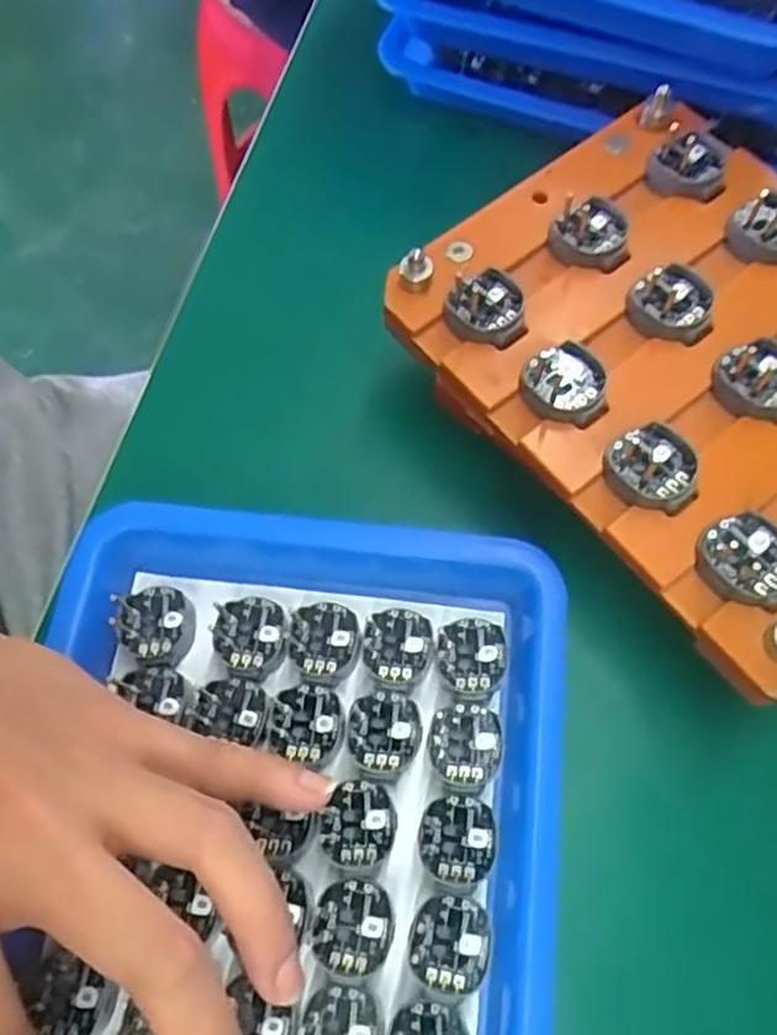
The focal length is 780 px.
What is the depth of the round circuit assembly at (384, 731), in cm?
25.8
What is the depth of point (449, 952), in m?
0.231
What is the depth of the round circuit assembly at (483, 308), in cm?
26.6
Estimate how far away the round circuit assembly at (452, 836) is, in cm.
24.4
